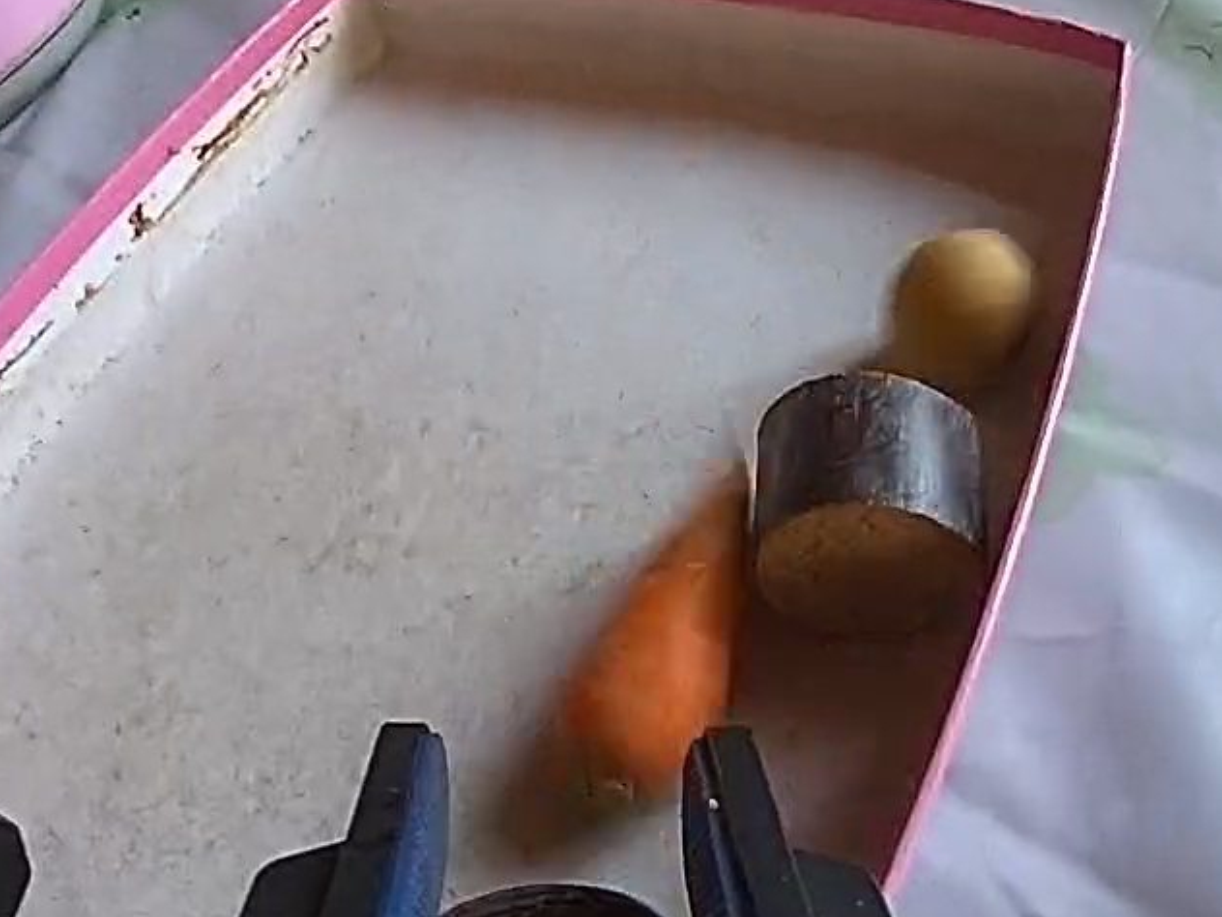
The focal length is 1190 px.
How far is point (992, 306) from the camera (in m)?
0.175
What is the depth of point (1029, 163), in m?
0.216
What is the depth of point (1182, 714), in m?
0.150
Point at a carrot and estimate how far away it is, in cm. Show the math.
Location: (646, 689)
Endpoints: (617, 608), (730, 682)
Size in pixels = sqrt((730 - 617)**2 + (682 - 608)**2) = 135 px
Real size ~ 1.8 cm
Depth = focal length * real size / size in pixels = 1190 * 1.8 / 135 = 15.9 cm
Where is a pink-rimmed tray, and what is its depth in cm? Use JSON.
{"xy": [314, 445], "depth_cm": 21.5}
